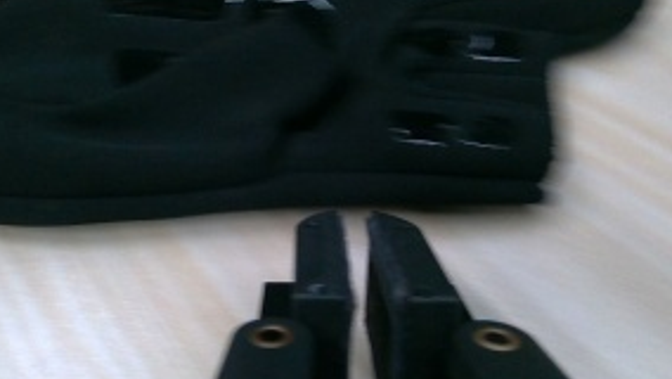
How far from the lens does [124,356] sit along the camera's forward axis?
124 mm

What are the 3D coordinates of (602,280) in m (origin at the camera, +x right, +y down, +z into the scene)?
(0.065, 0.022, 0.129)

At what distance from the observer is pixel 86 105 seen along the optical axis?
0.475ft

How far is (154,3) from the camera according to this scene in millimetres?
165

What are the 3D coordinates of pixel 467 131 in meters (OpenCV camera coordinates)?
(0.032, -0.014, 0.130)

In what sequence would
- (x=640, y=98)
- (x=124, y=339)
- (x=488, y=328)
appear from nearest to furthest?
(x=488, y=328) < (x=124, y=339) < (x=640, y=98)

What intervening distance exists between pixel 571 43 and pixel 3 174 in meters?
0.170

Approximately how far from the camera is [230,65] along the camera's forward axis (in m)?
0.143

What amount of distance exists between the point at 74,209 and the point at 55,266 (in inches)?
0.67

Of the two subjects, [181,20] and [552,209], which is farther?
[181,20]

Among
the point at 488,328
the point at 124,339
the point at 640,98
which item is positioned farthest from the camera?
the point at 640,98

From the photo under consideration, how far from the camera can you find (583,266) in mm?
131

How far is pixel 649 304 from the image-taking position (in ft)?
0.411

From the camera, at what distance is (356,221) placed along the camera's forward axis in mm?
131

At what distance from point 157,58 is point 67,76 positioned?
0.029 metres

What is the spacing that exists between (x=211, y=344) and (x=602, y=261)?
0.099 metres

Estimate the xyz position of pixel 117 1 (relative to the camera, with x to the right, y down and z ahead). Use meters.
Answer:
(-0.072, -0.062, 0.167)

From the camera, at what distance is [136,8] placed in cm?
16.5

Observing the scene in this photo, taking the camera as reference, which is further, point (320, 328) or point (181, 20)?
point (181, 20)

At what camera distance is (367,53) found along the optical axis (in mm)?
146

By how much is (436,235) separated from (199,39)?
0.091 metres

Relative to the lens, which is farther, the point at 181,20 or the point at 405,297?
the point at 181,20

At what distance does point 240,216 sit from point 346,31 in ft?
0.200
